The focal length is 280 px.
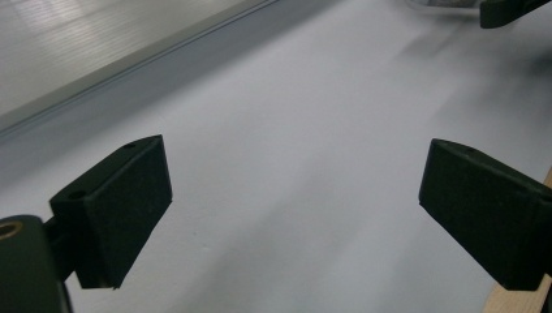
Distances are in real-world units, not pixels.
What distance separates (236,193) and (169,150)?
0.05m

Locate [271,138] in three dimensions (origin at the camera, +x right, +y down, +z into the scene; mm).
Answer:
(-3, -12, 192)

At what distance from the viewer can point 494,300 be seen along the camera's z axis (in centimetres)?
14.5

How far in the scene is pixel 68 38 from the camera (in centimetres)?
21.4

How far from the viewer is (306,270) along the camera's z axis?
14.7 cm

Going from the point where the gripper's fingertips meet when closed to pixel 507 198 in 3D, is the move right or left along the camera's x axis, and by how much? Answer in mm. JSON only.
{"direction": "right", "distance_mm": 45}

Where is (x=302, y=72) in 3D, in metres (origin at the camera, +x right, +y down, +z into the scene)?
(0.022, -0.069, 0.233)

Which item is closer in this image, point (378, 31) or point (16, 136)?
point (16, 136)

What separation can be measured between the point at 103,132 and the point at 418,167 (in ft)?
0.69

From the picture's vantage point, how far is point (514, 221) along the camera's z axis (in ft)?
0.21

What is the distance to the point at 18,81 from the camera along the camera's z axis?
0.614 ft

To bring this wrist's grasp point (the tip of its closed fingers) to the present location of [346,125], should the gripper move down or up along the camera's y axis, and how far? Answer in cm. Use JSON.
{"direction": "up", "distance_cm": 2.4}

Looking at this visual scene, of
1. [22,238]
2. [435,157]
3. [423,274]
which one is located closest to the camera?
[22,238]

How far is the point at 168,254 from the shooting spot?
0.479 ft

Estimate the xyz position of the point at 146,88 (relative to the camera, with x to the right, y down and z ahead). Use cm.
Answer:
(-9.7, -5.1, 21.0)

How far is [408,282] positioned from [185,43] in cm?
23.5

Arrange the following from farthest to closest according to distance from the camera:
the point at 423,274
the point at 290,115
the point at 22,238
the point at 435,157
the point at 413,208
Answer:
the point at 290,115 → the point at 413,208 → the point at 423,274 → the point at 435,157 → the point at 22,238

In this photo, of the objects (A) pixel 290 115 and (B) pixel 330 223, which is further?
(A) pixel 290 115

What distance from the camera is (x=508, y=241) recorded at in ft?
0.22

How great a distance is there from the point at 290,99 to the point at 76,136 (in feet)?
0.48

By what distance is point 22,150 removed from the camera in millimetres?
173

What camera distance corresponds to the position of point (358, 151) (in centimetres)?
19.2

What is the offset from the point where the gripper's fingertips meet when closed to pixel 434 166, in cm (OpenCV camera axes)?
(4.0, 0.1, -2.2)

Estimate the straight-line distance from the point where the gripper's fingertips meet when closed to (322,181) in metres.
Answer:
0.07

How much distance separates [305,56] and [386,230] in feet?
0.51

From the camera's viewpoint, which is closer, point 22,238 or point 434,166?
point 22,238

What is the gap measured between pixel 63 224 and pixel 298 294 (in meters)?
0.11
